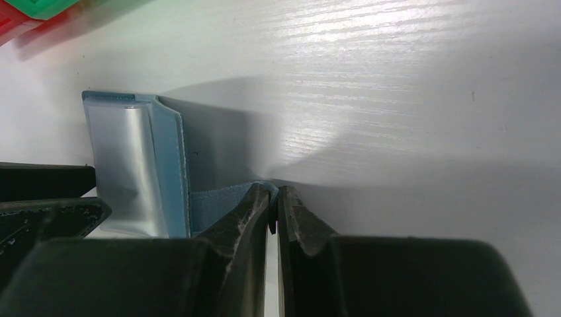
- In this picture, how far from the camera is the spot at (298, 188)?
- About 5.9 in from the camera.
- More than 12 in between the camera and the spot at (18, 243)? Write 1 for yes and 0 for no.
- 0
- How far off is the spot at (87, 241) from whoever took this picture?
- 1.3 in or so.
- If you measured from the camera, would the spot at (312, 224) or the spot at (69, 61) be closer?
- The spot at (312, 224) is closer.
